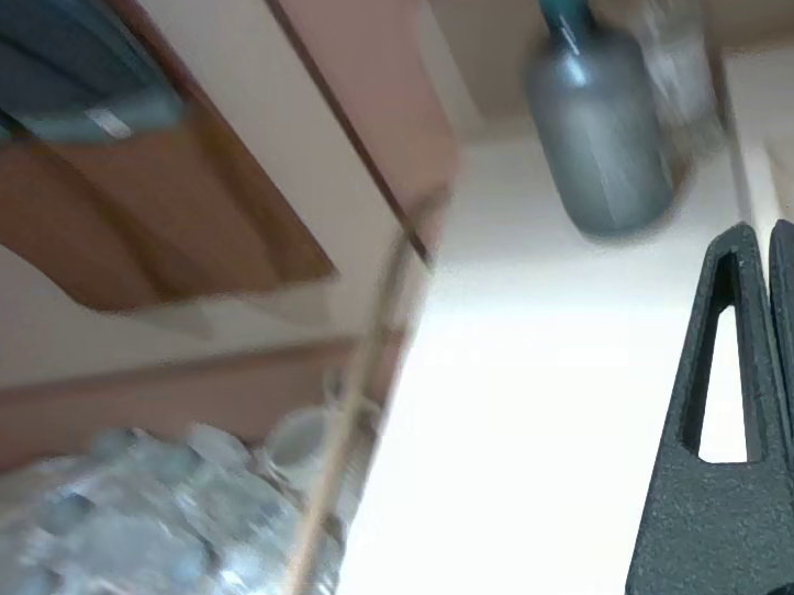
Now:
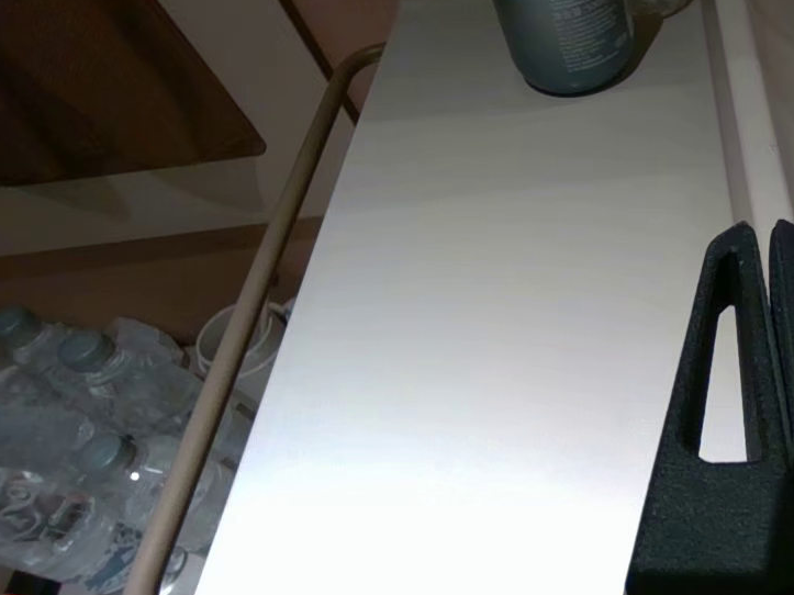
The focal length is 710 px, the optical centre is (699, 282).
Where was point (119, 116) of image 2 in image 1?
[215, 255]
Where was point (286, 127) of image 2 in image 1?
[356, 256]
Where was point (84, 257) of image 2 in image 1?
[170, 372]
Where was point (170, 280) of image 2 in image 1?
[245, 390]
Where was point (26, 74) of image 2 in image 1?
[142, 224]
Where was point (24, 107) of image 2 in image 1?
[137, 250]
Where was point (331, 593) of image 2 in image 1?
out of view
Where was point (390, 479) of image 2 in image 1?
out of view
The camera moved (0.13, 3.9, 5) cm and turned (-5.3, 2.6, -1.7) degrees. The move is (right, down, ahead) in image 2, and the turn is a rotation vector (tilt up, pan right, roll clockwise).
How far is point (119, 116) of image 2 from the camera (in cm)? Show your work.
Match in image 1: (215, 255)
Lens distortion: too large to triangulate
Estimated depth ≈ 58.3 cm
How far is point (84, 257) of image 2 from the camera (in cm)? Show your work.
Match in image 1: (170, 372)
Lens distortion: too large to triangulate
Estimated depth ≈ 76.8 cm
